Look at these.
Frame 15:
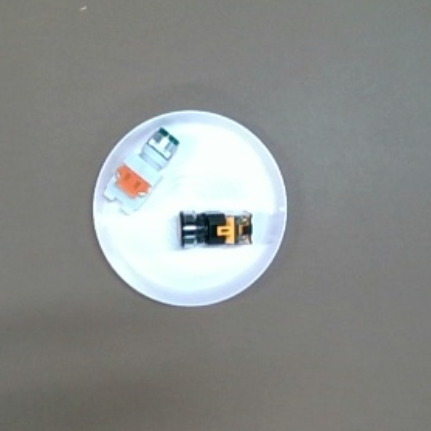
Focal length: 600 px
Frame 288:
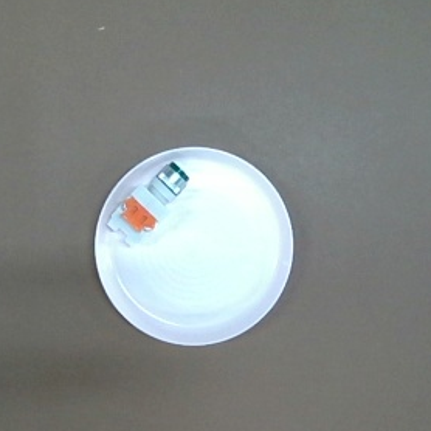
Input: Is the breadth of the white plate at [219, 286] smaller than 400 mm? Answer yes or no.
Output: Yes.
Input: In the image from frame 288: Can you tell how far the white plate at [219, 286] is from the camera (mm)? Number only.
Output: 580
